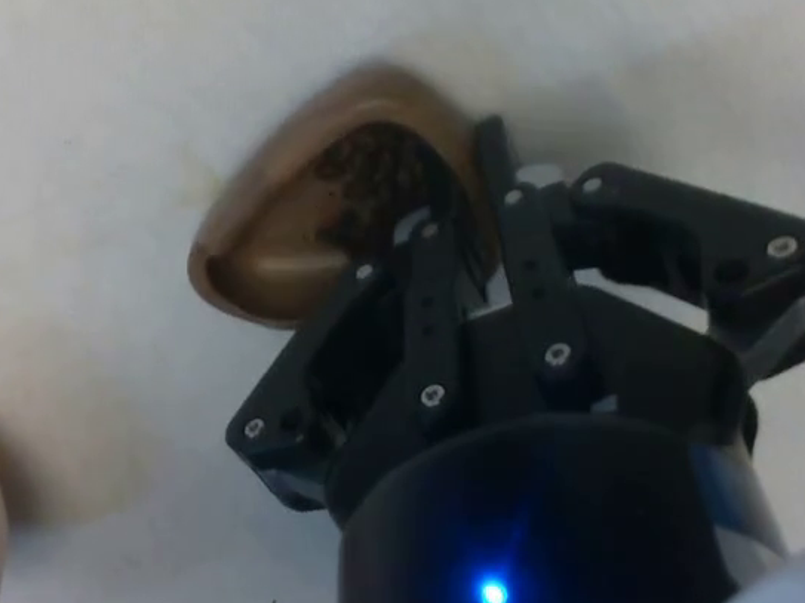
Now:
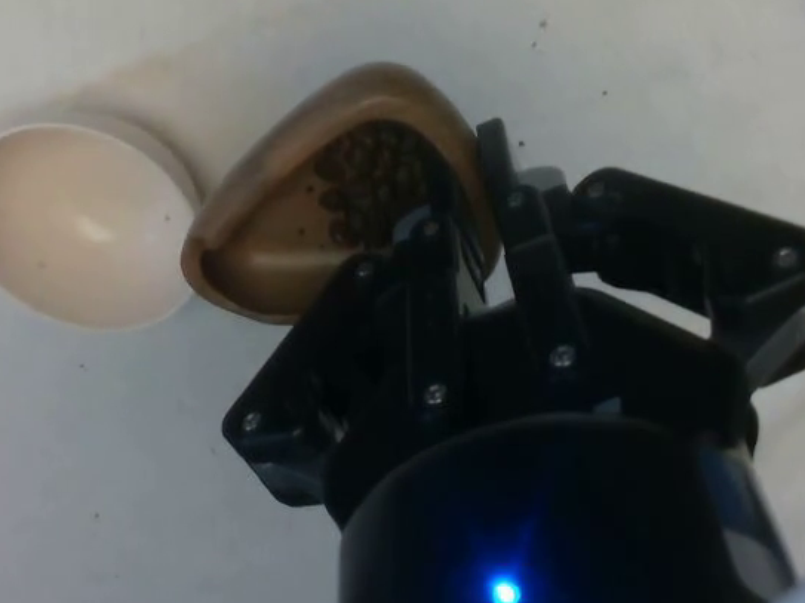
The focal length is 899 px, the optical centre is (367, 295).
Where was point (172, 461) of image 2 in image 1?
out of view
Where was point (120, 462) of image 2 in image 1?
out of view
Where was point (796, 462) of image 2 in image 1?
out of view
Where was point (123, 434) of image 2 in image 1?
out of view
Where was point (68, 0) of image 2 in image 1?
out of view
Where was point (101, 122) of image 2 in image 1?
out of view
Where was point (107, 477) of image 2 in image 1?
out of view
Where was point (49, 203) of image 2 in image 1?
out of view
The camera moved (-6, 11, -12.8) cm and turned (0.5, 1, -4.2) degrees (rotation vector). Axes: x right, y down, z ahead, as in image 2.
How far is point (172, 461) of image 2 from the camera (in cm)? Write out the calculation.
Match in image 1: out of view, so can't triangulate
Depth ≈ 60.6 cm
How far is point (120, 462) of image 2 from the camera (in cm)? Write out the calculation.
Match in image 1: out of view, so can't triangulate
Depth ≈ 61.1 cm
